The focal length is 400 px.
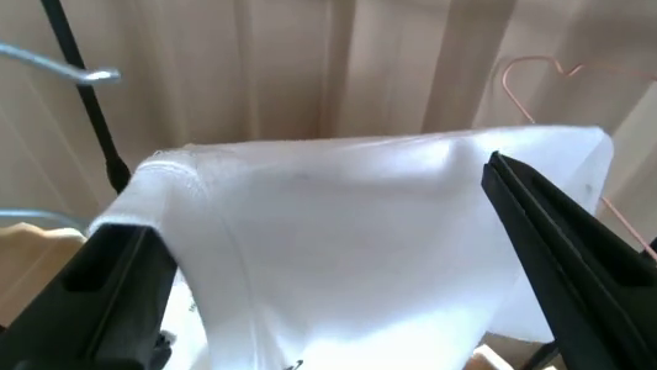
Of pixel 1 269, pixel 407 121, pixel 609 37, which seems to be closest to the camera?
pixel 609 37

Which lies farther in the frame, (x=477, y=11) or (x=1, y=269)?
(x=1, y=269)

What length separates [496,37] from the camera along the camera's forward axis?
0.553m

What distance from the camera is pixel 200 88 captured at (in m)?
0.753

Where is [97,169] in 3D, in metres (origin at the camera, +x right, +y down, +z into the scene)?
(-0.600, -0.040, 1.002)

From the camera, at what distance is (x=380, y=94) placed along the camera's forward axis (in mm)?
675

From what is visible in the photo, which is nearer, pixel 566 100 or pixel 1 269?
pixel 566 100

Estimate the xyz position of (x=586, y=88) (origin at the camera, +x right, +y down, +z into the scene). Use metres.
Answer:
(0.371, -0.139, 0.575)

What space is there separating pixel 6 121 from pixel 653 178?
4.478ft

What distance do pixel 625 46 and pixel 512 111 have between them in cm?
16.3

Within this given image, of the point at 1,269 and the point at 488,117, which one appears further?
the point at 1,269

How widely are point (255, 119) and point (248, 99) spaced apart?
45 mm

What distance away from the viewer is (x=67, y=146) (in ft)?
3.126

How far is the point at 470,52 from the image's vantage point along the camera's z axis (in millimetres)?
578

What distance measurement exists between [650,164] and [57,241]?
5.871 ft

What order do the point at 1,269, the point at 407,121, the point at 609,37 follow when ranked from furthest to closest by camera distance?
the point at 1,269, the point at 407,121, the point at 609,37

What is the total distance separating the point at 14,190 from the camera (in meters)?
1.173

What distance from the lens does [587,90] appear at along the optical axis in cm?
57.7

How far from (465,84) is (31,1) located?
2.546 feet

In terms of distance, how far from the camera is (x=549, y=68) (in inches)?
22.52

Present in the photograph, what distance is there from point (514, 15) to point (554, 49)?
0.080 m

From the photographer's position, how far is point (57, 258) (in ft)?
4.772

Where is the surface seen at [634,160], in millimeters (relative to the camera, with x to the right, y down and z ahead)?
(480, -38, 628)
